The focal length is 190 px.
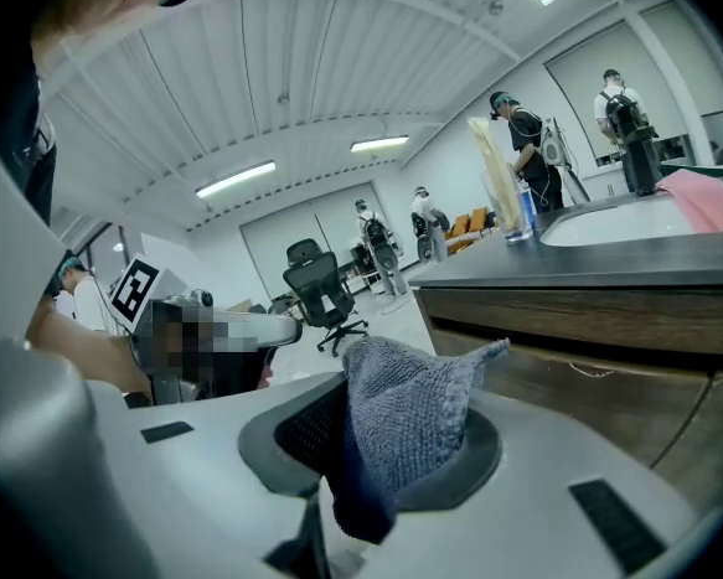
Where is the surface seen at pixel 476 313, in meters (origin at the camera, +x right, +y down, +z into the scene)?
(0.148, 0.032, 0.218)

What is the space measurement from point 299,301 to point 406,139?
335.6 cm

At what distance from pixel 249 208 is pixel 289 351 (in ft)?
10.350

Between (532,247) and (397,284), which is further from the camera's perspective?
(397,284)

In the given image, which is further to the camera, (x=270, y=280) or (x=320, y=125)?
(x=270, y=280)

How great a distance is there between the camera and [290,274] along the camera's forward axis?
5.285 feet

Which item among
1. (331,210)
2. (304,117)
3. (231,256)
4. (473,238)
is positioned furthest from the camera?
(331,210)

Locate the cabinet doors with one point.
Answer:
(593, 372)

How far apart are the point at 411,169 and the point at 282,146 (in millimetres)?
3390

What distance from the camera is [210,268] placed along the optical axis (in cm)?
342.5

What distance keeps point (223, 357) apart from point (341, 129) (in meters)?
3.240

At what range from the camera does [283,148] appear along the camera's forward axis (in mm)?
2328

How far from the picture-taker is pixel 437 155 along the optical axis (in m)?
3.444

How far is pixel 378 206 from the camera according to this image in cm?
452.7

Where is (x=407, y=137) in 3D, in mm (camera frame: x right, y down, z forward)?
(809, -2759, 2751)

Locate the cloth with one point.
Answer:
(407, 423)

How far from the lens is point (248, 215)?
11.796 feet

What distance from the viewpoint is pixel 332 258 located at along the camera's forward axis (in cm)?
170.2

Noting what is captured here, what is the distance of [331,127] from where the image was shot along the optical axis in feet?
7.157
